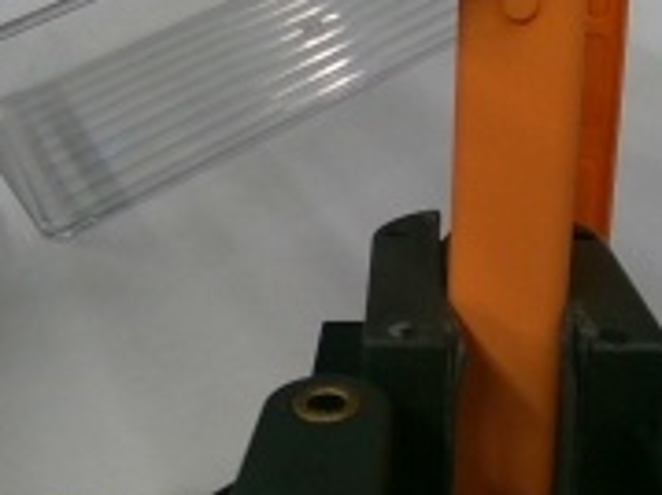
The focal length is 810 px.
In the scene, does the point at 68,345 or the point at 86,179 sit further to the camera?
the point at 86,179

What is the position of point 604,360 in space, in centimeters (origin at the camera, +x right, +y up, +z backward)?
(2.5, -1.0, -7.2)

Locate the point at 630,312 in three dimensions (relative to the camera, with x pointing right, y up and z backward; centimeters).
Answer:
(3.0, -0.6, -7.7)

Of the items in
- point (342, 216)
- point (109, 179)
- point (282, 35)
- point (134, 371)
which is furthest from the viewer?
point (282, 35)

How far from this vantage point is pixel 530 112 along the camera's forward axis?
7.2 centimetres

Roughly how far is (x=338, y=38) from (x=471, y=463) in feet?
0.846

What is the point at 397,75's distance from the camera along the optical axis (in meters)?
0.298

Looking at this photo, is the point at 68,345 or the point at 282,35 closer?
the point at 68,345

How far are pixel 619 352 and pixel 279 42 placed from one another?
0.897 feet

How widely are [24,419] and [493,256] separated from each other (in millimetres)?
185

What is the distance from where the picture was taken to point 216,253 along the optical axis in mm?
254

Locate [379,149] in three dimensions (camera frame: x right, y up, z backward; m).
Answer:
(0.017, 0.033, -0.272)

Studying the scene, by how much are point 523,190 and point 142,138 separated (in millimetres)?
245

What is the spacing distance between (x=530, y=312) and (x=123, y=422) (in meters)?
0.164

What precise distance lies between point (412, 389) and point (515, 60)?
3.1 centimetres

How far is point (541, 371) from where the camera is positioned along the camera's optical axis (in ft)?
0.258

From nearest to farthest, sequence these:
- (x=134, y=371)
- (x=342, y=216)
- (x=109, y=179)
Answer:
(x=134, y=371)
(x=342, y=216)
(x=109, y=179)

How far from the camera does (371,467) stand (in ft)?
0.201

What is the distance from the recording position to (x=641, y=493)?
0.244 feet

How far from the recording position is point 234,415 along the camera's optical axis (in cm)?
21.3

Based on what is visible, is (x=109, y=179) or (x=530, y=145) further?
(x=109, y=179)

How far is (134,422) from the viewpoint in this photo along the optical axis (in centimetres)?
21.8

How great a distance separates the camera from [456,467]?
0.084 m
